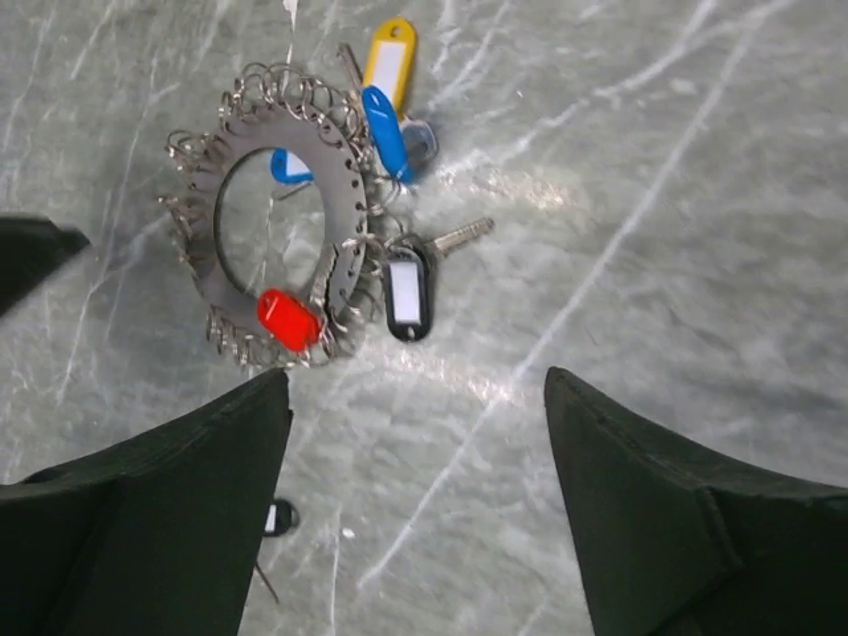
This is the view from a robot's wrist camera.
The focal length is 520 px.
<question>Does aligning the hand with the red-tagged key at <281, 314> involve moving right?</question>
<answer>No.</answer>
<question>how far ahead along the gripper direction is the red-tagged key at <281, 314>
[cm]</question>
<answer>Approx. 9.9 centimeters.</answer>
